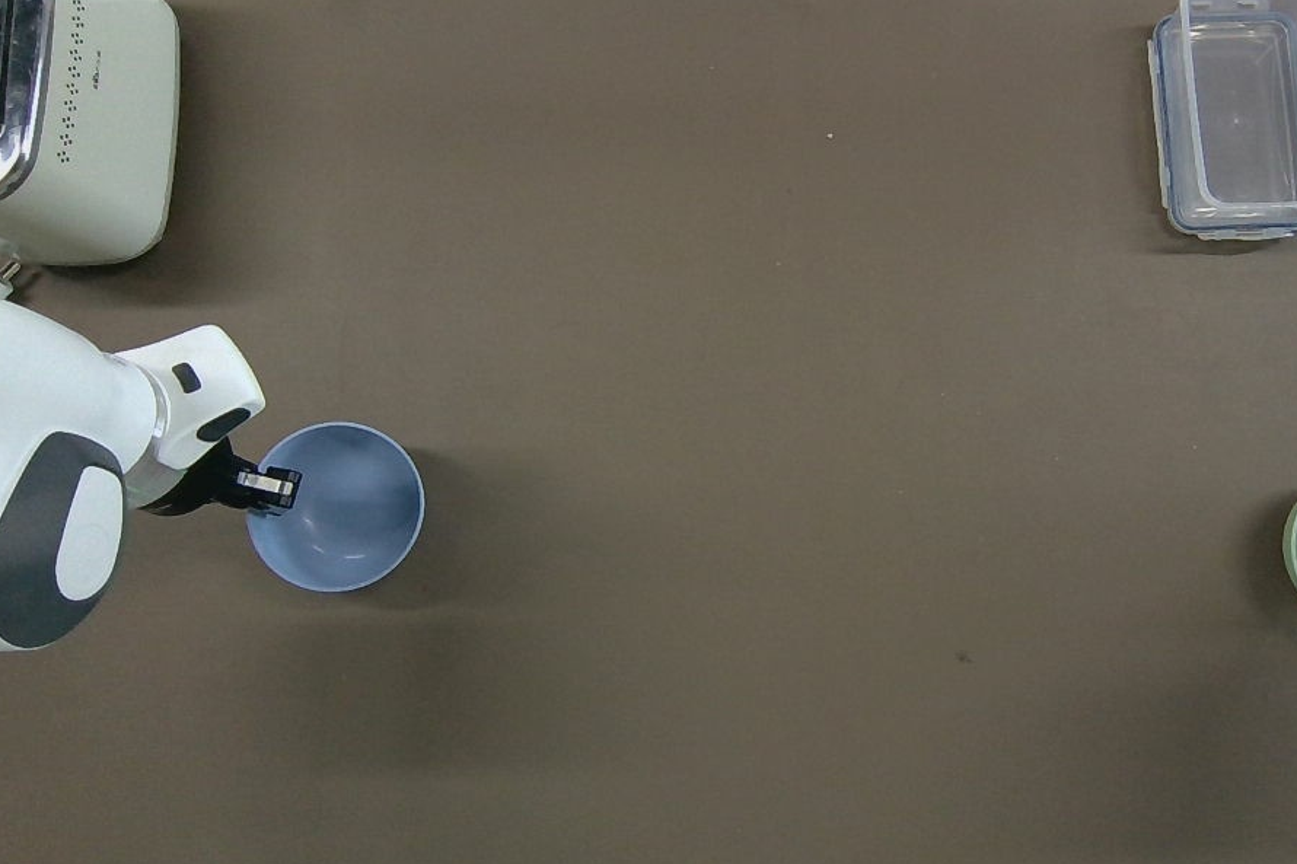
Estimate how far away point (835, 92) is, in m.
0.890
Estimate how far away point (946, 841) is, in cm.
81.6
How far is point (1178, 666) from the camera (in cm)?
83.6
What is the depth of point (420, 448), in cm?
85.1
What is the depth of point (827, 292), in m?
0.874
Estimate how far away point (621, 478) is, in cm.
85.1
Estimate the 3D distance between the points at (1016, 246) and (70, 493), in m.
0.703
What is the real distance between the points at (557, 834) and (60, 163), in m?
0.638
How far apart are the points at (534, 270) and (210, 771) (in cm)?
49.0
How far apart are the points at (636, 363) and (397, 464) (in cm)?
21.7
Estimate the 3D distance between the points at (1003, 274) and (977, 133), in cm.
12.9
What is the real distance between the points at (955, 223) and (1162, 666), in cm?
41.5
